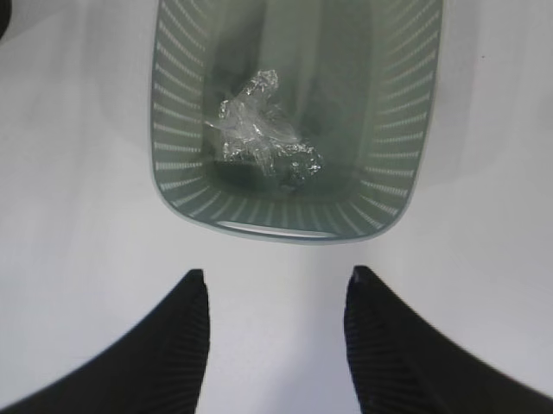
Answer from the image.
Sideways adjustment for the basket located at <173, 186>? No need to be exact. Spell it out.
Left two inches
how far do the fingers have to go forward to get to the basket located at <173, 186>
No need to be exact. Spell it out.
Five inches
